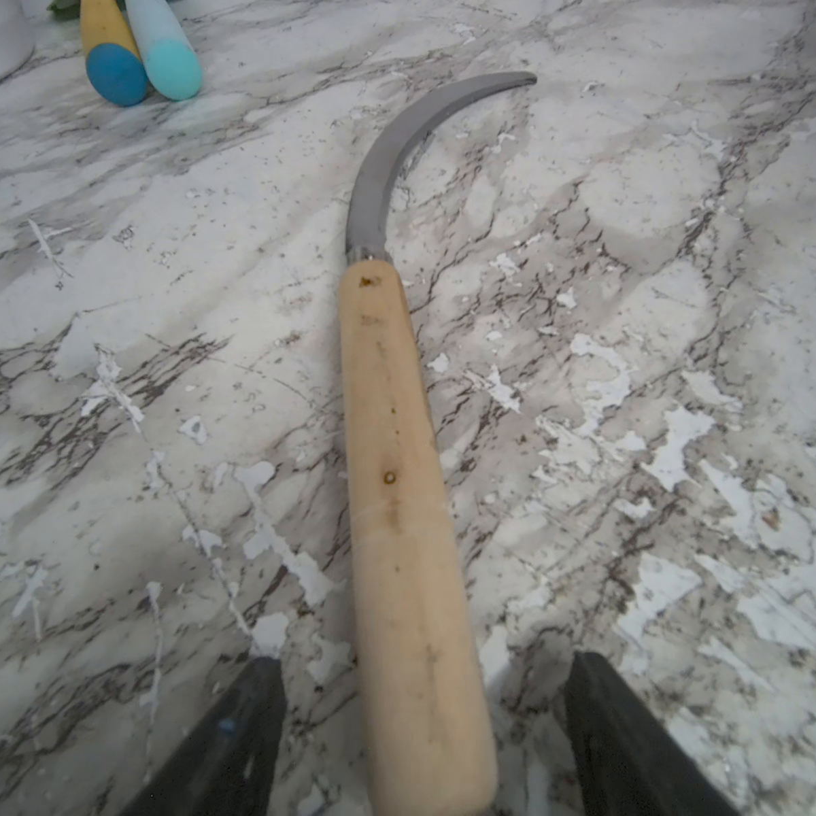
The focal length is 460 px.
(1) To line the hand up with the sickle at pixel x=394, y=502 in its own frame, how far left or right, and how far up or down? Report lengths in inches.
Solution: left: 0.2 and up: 1.2
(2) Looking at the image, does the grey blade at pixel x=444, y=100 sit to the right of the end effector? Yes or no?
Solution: Yes.
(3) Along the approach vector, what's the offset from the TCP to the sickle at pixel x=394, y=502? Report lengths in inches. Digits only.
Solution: 0.5
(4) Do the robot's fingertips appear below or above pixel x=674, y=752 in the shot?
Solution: Above.
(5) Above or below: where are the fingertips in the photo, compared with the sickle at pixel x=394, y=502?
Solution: Below.
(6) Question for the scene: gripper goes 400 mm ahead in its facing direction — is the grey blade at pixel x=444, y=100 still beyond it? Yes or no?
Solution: No.
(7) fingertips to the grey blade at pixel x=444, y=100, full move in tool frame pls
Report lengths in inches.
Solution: right: 0.5, up: 4.5 and forward: 7.4
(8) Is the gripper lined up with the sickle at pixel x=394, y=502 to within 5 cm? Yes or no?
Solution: Yes.
